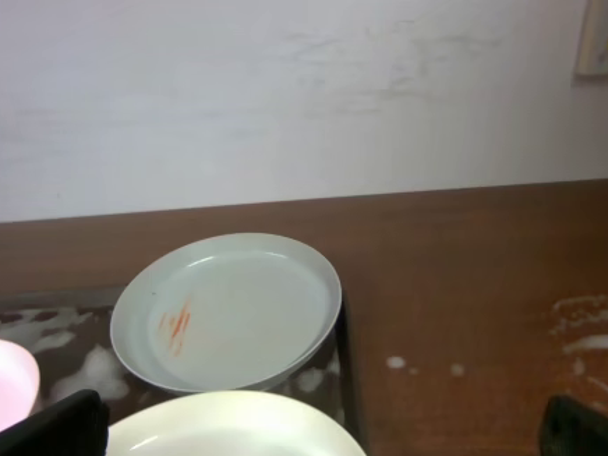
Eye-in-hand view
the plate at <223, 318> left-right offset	Left 84 millimeters
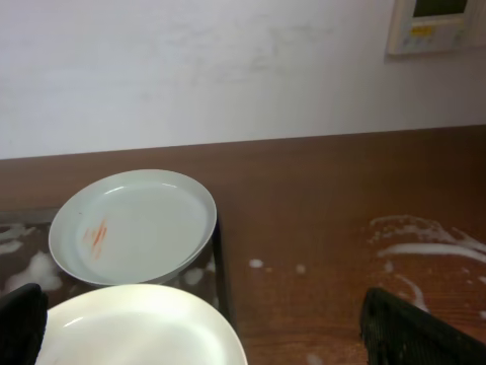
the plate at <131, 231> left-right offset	Left 84 millimeters
